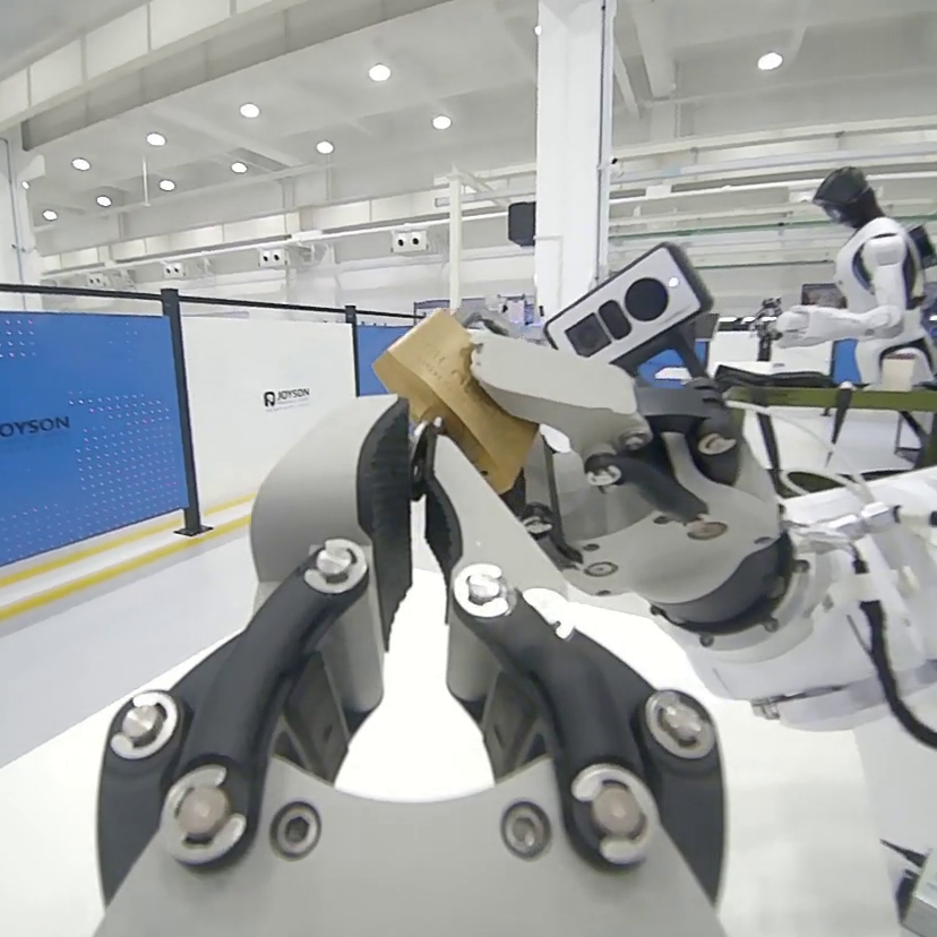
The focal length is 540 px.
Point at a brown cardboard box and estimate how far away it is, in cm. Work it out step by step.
Position in the image: (452, 390)
Opposite edges: (406, 334), (521, 468)
Apparent span = √((521 − 406)² + (468 − 334)²) = 177 px
Actual span ≈ 5.3 cm
Distance from the camera = focal length × actual span ÷ apparent span = 540 × 5.3 ÷ 177 = 16.2 cm
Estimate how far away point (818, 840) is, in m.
0.317
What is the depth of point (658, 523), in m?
0.187
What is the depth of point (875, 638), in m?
0.231
